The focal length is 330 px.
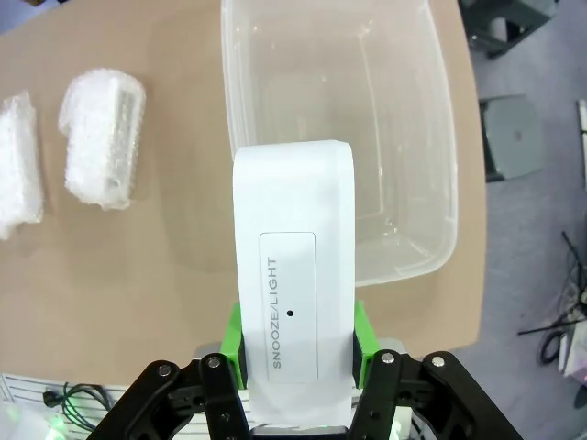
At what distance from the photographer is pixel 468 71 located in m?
0.38

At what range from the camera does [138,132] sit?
1.150ft

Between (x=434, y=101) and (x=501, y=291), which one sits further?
(x=501, y=291)

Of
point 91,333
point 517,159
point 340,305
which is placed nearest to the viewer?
point 340,305

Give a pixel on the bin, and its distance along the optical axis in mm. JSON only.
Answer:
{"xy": [431, 211], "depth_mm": 350}

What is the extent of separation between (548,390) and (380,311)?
90.38 inches

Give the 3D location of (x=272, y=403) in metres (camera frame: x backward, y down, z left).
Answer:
(-0.127, 0.074, 0.009)

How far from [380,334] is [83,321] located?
43.2 centimetres

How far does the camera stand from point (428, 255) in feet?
1.11

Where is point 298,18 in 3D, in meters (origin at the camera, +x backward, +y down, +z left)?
(-0.359, -0.258, -0.006)

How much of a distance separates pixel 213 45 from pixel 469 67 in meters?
0.34

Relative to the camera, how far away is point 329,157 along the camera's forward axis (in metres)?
0.11

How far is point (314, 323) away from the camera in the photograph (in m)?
0.12

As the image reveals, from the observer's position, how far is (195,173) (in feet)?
1.27

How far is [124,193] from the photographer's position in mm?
332

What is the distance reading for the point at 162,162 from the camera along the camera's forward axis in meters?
0.38

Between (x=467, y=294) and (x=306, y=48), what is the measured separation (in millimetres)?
403

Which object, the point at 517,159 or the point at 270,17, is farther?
the point at 517,159
